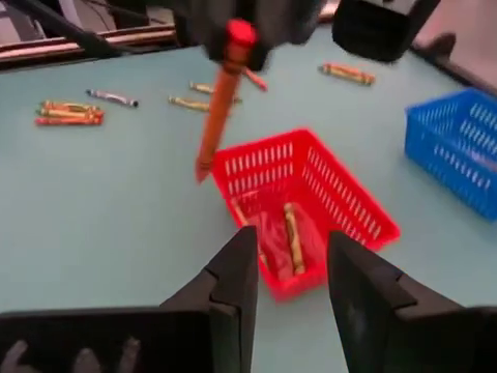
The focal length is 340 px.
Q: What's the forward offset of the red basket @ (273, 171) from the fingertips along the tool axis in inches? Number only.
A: 9.8
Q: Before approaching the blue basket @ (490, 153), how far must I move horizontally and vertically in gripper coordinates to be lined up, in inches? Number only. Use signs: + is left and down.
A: -10.5, 1.9
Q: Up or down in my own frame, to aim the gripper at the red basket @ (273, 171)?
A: down
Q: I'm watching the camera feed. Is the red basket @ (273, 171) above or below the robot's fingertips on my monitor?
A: above
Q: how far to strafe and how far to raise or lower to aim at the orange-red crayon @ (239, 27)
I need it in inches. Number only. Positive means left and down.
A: 0.7, -2.6
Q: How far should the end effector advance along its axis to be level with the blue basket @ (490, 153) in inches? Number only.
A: 11.9
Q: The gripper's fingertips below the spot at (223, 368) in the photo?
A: no
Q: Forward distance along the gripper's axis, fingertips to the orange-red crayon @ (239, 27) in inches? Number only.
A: 0.5
